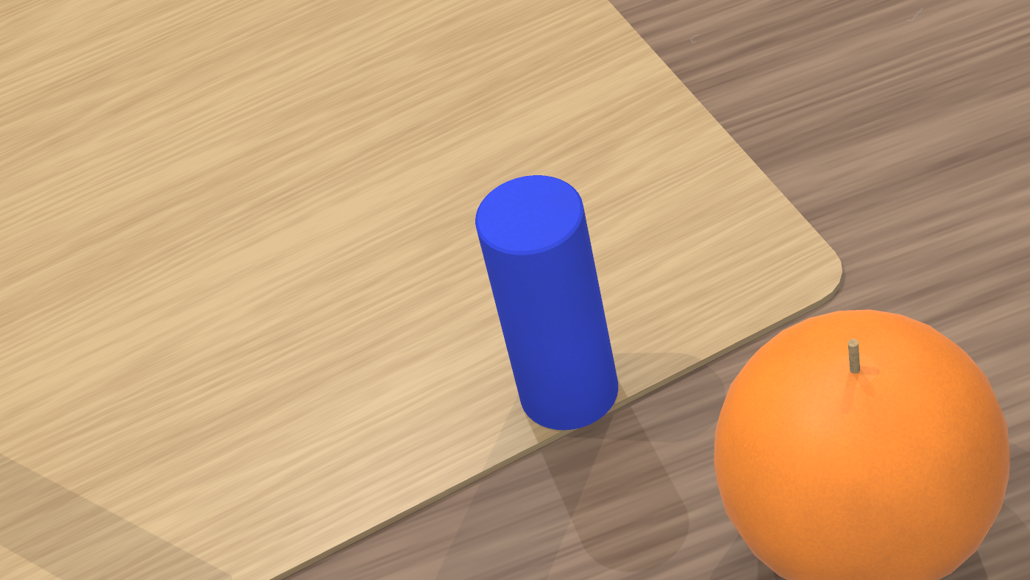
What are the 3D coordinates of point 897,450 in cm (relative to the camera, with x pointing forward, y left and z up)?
(49.8, -9.1, -3.8)

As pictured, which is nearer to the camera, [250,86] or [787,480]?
[787,480]

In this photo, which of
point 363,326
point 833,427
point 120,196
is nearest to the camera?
point 833,427

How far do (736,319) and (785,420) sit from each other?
0.352ft

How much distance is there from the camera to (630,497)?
1.900ft

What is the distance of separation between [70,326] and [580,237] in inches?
7.55

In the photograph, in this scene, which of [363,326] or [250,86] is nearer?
[363,326]

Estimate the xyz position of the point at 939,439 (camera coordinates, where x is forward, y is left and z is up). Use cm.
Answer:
(50.0, -10.2, -3.6)

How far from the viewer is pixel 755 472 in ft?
1.677

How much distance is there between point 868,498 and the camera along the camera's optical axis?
1.633 ft

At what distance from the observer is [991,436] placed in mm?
511

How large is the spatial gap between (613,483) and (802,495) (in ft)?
0.297

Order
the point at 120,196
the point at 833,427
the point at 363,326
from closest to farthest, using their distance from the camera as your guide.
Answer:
1. the point at 833,427
2. the point at 363,326
3. the point at 120,196

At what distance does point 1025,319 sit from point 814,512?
129 mm

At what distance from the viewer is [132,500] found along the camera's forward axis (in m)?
0.604

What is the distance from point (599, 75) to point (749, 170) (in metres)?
0.069

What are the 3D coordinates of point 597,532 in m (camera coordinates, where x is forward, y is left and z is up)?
(0.573, -0.023, -0.067)

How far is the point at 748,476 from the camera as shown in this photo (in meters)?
0.514

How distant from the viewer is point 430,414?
607 millimetres

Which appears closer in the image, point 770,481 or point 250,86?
point 770,481

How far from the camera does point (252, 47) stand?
2.396 feet

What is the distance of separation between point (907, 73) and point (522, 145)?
0.126 metres

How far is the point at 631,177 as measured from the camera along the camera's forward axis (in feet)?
2.159
